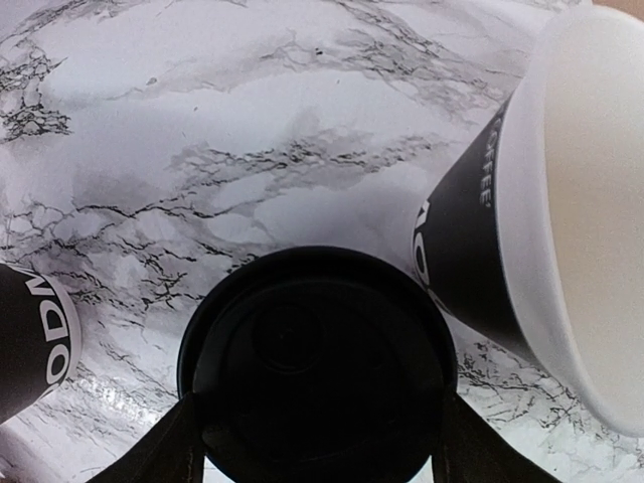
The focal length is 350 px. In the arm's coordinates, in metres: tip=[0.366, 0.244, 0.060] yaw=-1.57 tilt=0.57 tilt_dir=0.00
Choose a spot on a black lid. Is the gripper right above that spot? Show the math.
Black lid: at (314, 363)
Spot straight below the gripper: (317, 414)
Offset right in the image ≈ -0.001 m
Offset up in the image ≈ 0.018 m
Image right, in the arm's axes = (cos(yaw), sin(yaw)) = (cos(-1.57), sin(-1.57)) = (0.001, -1.000)
Image up, in the arm's axes = (-sin(yaw), cos(yaw)) = (1.000, 0.001)
Move = offset right × image right + offset up × image up = -0.001 × (0.001, -1.000) + 0.018 × (1.000, 0.001) = (0.018, 0.001) m
Target = tip + move = (0.366, 0.244) + (0.018, 0.001) = (0.384, 0.245) m
Distance to move = √(0.018² + 0.001²) = 0.018 m
Lined up (within 0.02 m)? 0.018 < 0.02, so yes
